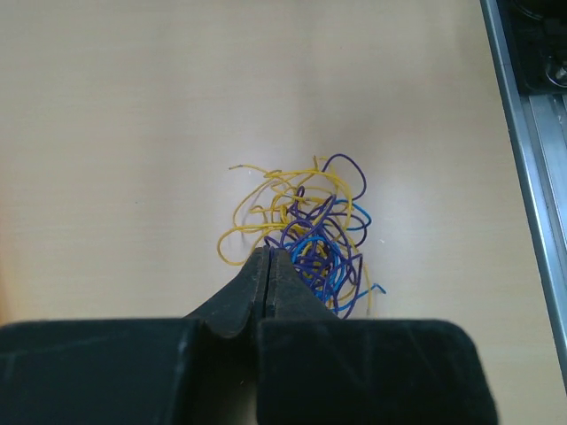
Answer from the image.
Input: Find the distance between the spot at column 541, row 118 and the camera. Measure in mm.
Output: 311 mm
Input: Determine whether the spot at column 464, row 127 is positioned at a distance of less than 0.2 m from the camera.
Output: no
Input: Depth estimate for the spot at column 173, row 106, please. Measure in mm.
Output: 332 mm
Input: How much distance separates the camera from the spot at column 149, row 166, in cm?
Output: 31.6 cm
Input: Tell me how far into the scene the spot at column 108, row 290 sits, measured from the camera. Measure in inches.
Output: 11.3 in
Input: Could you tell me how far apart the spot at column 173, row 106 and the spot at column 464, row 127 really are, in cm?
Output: 27.3 cm
